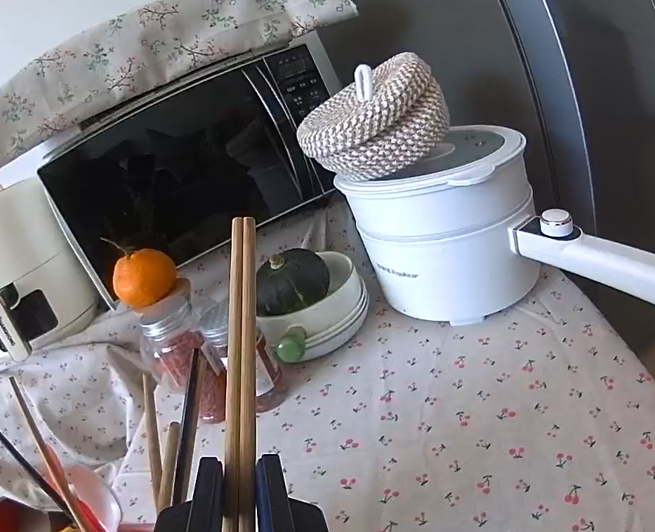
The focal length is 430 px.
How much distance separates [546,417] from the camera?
331 mm

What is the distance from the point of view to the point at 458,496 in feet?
0.960

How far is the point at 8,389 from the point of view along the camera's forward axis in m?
0.559

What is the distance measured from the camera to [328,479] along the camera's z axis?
348 millimetres

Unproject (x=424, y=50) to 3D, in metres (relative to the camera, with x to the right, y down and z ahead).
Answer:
(0.172, -0.361, 0.644)

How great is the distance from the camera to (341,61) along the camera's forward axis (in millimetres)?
764

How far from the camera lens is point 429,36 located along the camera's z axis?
61.3 cm

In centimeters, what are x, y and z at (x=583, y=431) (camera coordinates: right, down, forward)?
(22.4, 12.2, 30.2)

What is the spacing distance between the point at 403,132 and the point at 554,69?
251 mm

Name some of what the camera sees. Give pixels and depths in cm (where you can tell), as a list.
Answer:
- holder (134,531)
- green squash (295,282): 50.5 cm
- white electric pot (441,236): 42.8 cm

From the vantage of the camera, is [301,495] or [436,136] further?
[436,136]

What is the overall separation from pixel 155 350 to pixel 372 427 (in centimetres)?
24.0

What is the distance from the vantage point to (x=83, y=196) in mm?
540

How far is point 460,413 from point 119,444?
58.7 centimetres

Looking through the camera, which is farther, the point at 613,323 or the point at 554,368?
the point at 613,323

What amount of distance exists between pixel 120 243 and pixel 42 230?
6.75 inches

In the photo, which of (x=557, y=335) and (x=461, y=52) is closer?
(x=557, y=335)

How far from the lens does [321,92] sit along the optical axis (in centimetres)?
64.1
